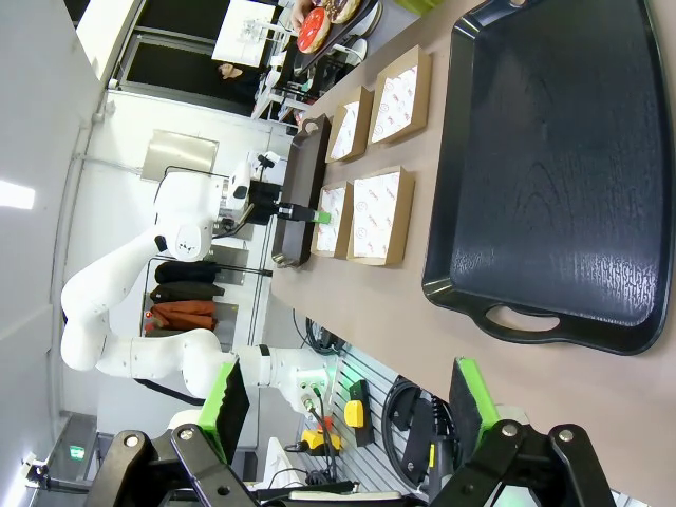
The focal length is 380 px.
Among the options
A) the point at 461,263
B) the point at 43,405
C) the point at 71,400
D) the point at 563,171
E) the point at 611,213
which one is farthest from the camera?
the point at 71,400

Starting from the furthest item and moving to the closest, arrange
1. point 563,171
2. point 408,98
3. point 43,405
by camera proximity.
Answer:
1. point 43,405
2. point 408,98
3. point 563,171

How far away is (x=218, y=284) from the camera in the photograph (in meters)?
4.076

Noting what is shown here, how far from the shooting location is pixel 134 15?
10.262ft

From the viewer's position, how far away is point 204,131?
378.5 centimetres

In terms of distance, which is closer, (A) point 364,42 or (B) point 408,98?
(B) point 408,98

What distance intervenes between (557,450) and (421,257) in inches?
17.04

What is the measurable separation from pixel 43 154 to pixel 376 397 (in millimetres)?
3055

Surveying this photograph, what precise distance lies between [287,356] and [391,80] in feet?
2.430

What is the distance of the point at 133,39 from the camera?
330.4cm

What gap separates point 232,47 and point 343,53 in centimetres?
90.3

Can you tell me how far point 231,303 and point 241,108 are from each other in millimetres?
2202

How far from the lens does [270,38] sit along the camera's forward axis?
272.9cm

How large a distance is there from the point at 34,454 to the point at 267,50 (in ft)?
13.787

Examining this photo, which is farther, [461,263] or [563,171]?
[461,263]

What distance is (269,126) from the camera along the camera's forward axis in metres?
4.069

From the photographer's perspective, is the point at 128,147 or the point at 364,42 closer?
the point at 364,42

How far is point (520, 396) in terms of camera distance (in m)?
0.321

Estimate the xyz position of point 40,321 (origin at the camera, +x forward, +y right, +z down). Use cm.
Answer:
(270.5, -271.2, 54.1)

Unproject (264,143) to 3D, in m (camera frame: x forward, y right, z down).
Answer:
(4.073, -0.828, -1.324)

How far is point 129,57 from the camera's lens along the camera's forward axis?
3.336m

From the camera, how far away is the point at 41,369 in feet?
9.022

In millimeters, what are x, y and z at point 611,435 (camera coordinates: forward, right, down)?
(224, 213, 136)
